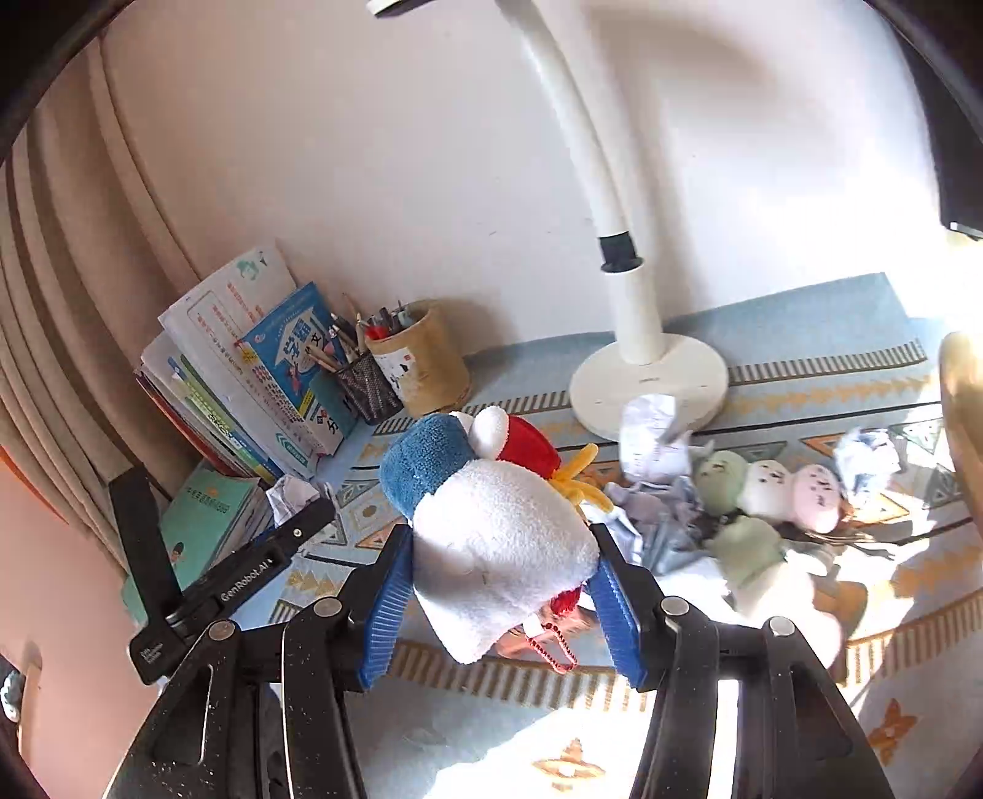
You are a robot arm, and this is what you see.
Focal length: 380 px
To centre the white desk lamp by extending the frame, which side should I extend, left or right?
right

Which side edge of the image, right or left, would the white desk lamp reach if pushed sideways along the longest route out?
left

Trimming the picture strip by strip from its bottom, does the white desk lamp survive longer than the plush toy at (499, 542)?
yes

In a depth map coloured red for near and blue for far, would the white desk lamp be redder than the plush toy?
no

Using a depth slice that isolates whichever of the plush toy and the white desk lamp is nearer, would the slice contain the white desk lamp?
no

